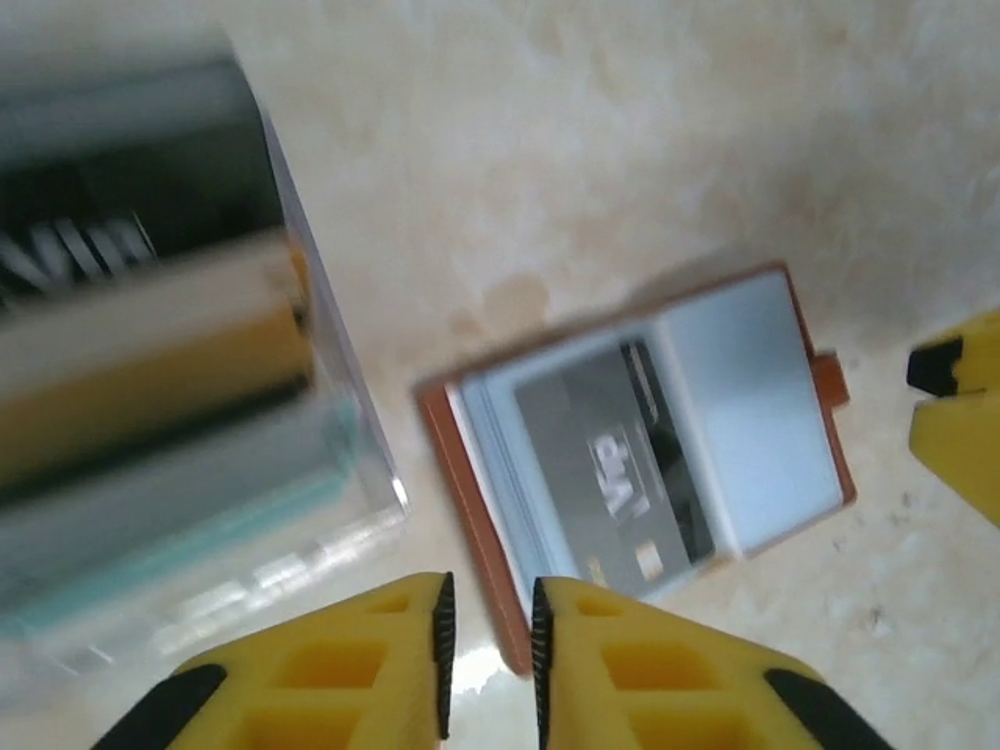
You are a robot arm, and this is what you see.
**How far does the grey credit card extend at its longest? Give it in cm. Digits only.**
8.4

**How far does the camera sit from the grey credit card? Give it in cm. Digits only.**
21.0

